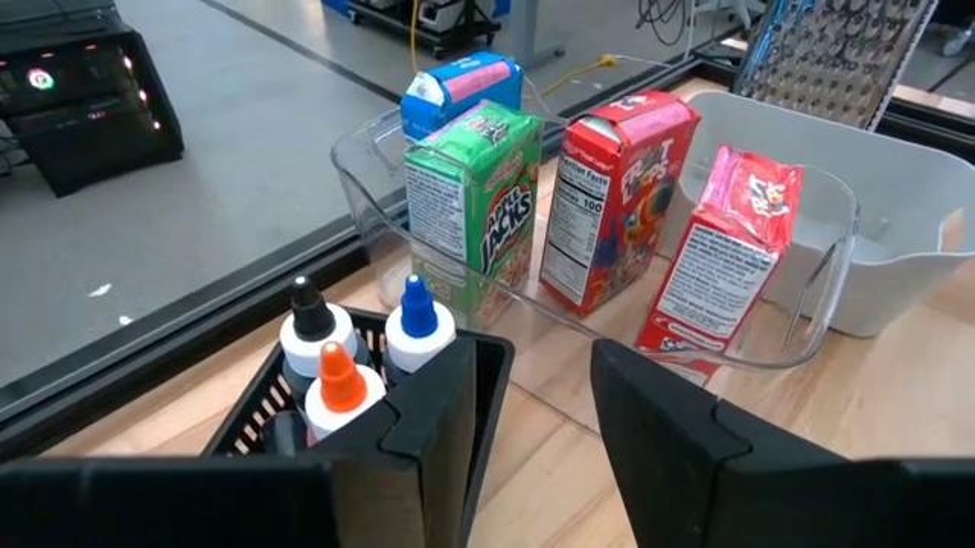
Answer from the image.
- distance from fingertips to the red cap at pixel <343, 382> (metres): 0.078
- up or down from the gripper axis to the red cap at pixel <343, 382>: down
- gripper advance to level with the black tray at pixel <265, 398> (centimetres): 9.6
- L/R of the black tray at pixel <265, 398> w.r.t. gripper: left
